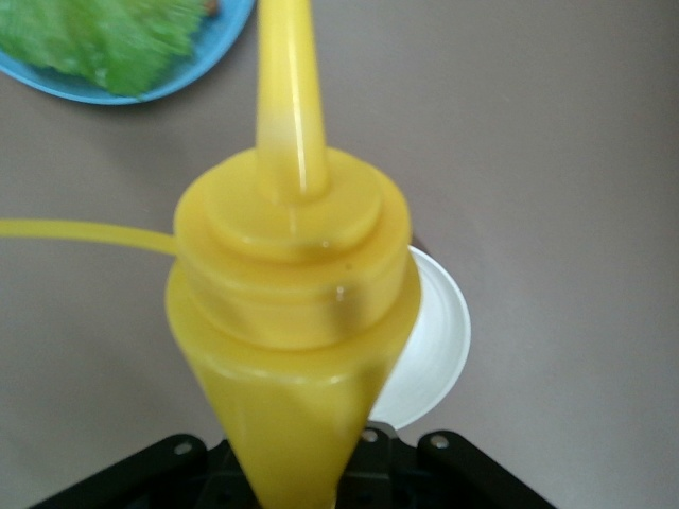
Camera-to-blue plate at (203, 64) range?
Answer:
The distance from the camera to the blue plate at (203, 64) is 0.258 metres.
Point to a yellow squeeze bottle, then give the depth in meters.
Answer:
(292, 319), 0.092 metres
